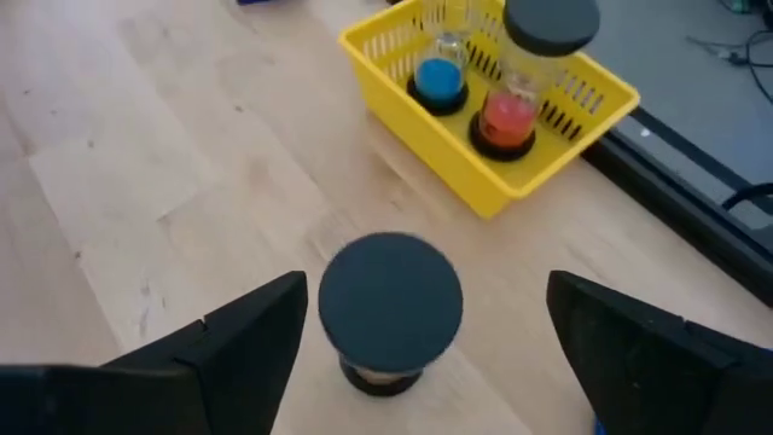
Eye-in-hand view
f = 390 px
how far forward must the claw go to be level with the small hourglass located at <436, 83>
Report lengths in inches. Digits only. 7.5
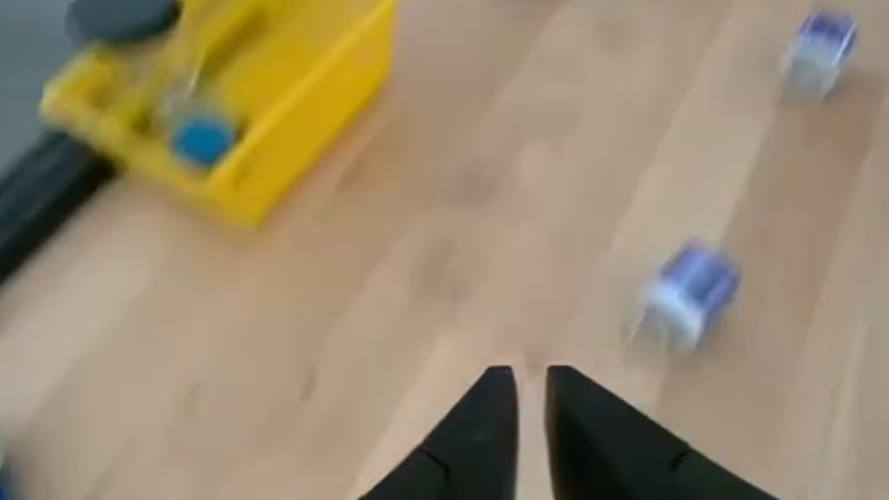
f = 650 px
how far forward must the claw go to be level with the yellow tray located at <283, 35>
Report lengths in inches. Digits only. 12.8
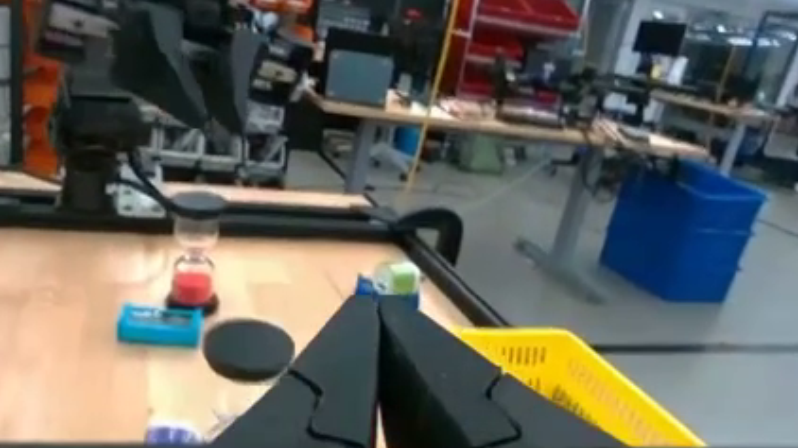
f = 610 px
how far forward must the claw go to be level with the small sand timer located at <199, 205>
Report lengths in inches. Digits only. 15.2
